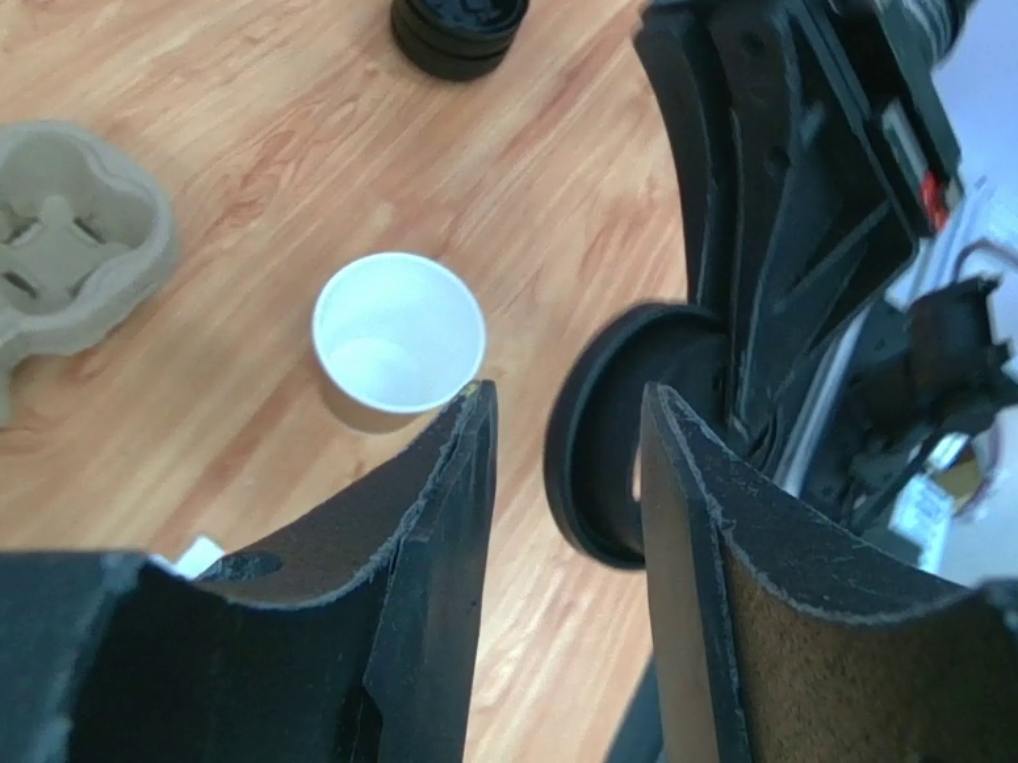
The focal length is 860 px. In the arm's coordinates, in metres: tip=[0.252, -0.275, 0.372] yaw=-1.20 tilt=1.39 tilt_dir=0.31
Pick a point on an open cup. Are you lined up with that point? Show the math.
Open cup: pixel (397, 339)
Where the gripper would land if it went straight down: (345, 643)
Offset right in the image ≈ 0.006 m
Offset up in the image ≈ 0.173 m
Image right, in the arm's axes = (cos(yaw), sin(yaw)) = (cos(-1.20), sin(-1.20)) = (0.362, -0.932)
Image up, in the arm's axes = (-sin(yaw), cos(yaw)) = (0.932, 0.362)
Move = offset right × image right + offset up × image up = 0.006 × (0.362, -0.932) + 0.173 × (0.932, 0.362) = (0.163, 0.057) m
Goal = tip + move = (0.252, -0.275) + (0.163, 0.057) = (0.415, -0.218) m
Distance to move = √(0.163² + 0.057²) = 0.173 m
Lined up (within 0.02 m)? 0.173 ≥ 0.02, so no
